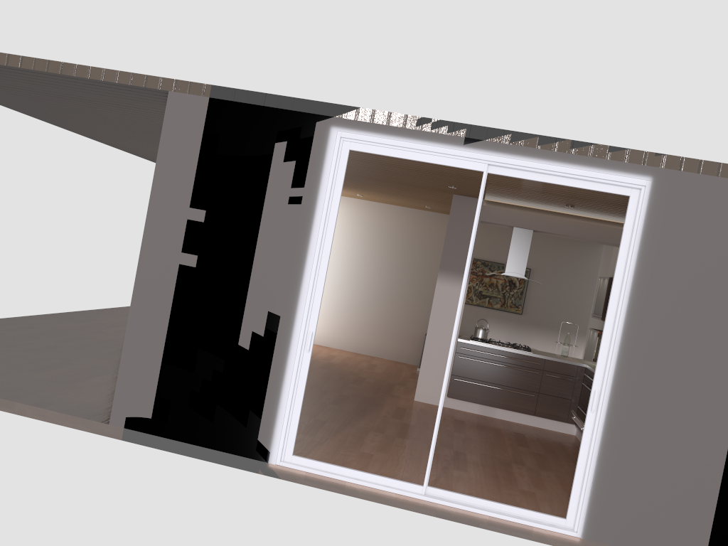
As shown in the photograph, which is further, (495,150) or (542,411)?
(542,411)

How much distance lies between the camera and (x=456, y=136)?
183 inches

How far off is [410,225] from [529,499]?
6.54m

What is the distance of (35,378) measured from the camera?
234 inches

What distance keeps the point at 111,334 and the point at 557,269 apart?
712cm

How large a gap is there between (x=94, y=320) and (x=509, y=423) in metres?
6.27

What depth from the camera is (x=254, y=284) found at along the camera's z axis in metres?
4.87

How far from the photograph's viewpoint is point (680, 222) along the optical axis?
4425mm

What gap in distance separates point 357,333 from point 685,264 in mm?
7290

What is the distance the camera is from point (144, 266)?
16.4ft

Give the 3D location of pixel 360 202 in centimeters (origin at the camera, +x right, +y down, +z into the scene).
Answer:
(-6, -126, 1123)

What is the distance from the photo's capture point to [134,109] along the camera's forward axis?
242 inches

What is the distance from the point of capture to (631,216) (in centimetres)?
453

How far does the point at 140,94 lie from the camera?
17.5 feet

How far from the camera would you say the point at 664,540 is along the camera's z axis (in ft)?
14.6

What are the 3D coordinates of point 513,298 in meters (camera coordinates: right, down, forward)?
(2.57, 0.43, 10.82)

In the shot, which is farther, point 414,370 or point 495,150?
point 414,370

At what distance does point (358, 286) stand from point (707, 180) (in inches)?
288

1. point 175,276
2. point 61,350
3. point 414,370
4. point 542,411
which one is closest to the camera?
point 175,276

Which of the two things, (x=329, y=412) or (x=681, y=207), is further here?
(x=329, y=412)

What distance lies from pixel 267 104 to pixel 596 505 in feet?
12.6

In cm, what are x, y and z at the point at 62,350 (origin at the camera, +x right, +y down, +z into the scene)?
(-348, 89, 727)

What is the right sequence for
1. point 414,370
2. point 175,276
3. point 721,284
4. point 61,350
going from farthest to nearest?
point 414,370 > point 61,350 > point 175,276 > point 721,284
